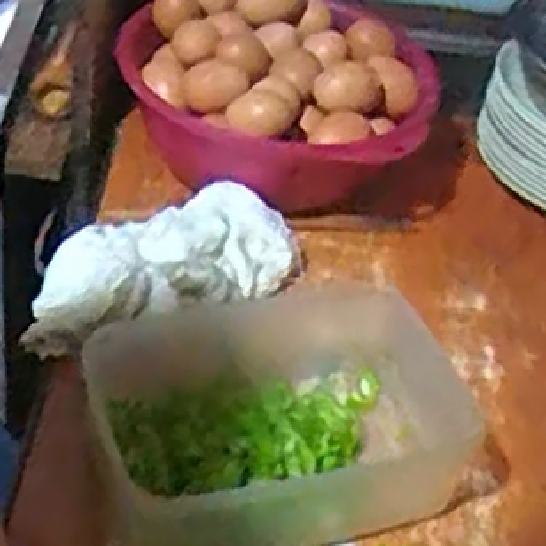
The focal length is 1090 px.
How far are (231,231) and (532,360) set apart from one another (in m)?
0.241

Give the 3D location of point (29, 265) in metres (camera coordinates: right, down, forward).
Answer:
(-0.228, -0.007, 1.009)

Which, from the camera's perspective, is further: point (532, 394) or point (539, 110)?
point (539, 110)

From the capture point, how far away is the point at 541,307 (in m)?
0.856

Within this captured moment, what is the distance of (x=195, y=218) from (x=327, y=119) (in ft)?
0.432

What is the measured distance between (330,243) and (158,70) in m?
0.202

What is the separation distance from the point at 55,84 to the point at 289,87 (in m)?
0.229

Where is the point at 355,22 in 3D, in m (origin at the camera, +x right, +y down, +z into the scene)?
(0.074, -0.224, 0.966)

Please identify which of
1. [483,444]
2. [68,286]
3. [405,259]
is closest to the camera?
[483,444]

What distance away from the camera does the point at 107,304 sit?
77.1 centimetres

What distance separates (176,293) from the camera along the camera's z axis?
2.466 feet

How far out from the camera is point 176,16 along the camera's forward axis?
2.951 feet

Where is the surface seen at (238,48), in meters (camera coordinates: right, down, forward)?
(-0.029, -0.188, 0.901)

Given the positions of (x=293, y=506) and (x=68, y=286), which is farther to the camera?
(x=68, y=286)

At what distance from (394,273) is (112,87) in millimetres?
292

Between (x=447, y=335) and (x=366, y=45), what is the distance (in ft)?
0.882

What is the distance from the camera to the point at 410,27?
998 mm

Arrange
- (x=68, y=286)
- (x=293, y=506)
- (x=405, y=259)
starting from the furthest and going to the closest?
(x=405, y=259)
(x=68, y=286)
(x=293, y=506)

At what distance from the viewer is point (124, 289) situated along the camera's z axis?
30.59 inches

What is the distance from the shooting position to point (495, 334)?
83.0 cm

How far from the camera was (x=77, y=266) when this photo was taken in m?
0.812

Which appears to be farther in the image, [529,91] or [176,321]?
[529,91]

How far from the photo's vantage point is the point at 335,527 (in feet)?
2.192
